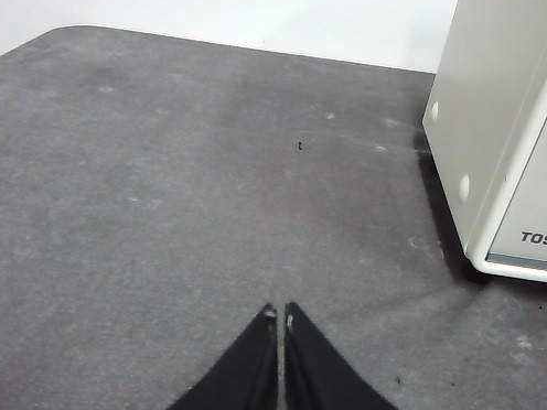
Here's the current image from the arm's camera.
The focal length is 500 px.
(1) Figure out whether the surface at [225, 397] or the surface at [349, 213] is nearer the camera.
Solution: the surface at [225, 397]
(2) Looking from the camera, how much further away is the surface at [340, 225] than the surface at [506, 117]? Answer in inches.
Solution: around 3.8 inches
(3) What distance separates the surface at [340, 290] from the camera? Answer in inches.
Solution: around 12.1 inches
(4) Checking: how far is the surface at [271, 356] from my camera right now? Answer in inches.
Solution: around 3.8 inches
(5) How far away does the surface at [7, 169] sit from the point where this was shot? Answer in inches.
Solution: around 15.2 inches
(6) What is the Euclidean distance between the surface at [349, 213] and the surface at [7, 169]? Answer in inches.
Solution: around 10.3 inches
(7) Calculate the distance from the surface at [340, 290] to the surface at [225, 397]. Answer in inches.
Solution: around 9.3 inches
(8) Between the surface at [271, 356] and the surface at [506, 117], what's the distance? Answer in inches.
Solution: around 9.0 inches
